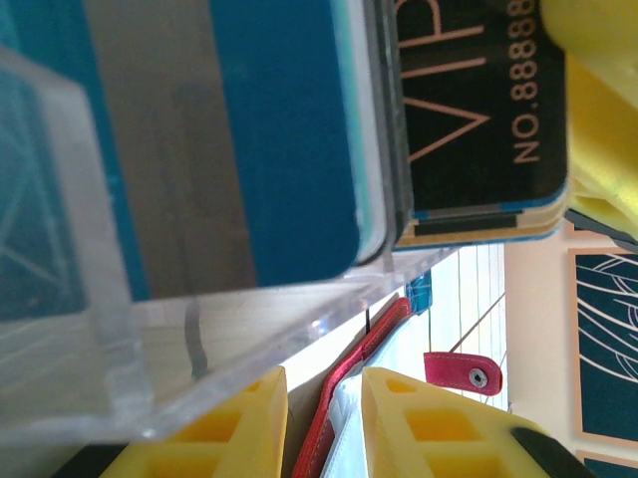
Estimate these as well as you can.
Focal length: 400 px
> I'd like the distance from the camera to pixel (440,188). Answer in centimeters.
Its depth is about 6.7 centimeters.
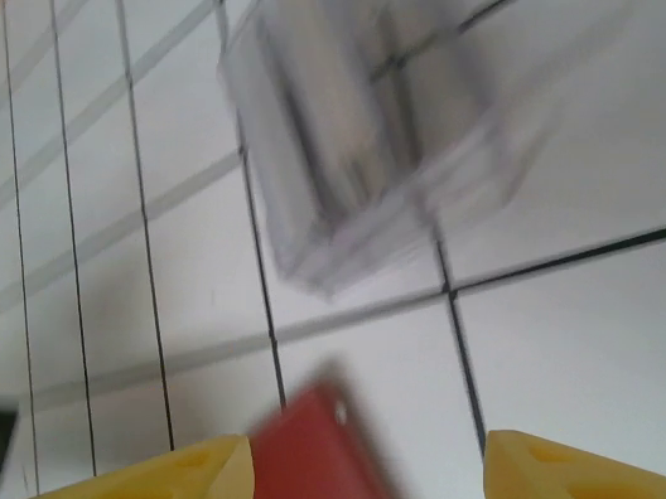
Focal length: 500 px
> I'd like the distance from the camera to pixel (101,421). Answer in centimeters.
Its depth is about 35.3 centimeters.
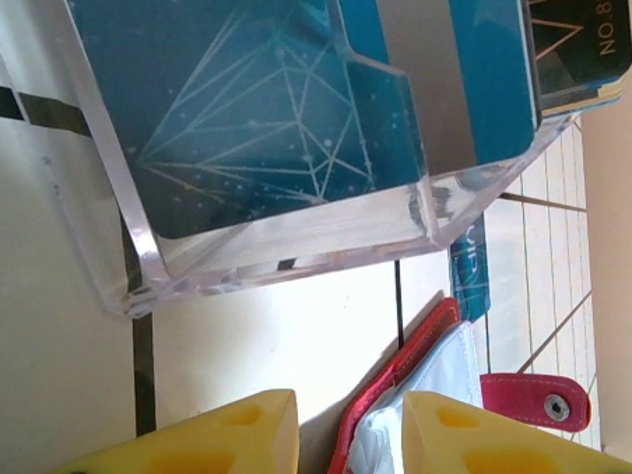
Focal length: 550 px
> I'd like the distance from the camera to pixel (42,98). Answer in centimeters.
Its depth is about 7.4 centimeters.
